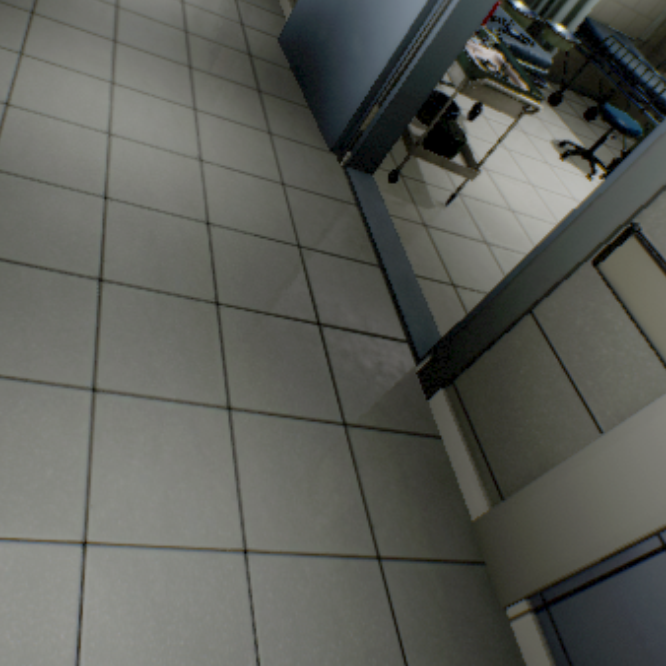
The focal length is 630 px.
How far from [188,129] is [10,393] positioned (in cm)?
195

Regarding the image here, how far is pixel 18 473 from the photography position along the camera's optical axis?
1802 millimetres

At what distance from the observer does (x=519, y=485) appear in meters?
2.53

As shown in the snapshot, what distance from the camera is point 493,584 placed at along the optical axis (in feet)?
8.30

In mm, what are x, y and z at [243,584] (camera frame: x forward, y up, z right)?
(2001, -732, -284)

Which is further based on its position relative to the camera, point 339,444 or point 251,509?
point 339,444

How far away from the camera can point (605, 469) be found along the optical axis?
7.26 ft

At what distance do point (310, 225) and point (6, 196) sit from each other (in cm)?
156

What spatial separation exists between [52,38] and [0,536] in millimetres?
2775

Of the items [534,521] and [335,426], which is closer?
[534,521]

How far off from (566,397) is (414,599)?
2.81 feet

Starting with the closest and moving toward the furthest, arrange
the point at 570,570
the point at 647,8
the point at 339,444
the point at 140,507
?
the point at 140,507, the point at 570,570, the point at 339,444, the point at 647,8

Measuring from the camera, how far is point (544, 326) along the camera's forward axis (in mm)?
2510

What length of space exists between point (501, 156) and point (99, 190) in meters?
3.81

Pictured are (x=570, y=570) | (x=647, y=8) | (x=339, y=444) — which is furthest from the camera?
(x=647, y=8)

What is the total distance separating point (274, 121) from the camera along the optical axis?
3887mm

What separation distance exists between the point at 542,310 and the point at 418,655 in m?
1.24

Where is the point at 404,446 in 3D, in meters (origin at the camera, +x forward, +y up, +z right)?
(2.72, -0.43, 0.27)

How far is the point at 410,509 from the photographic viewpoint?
253 cm

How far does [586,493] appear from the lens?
226 cm

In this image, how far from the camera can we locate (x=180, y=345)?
2.40 m

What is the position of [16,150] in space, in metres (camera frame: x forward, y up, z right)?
(2.54, 0.80, -1.40)
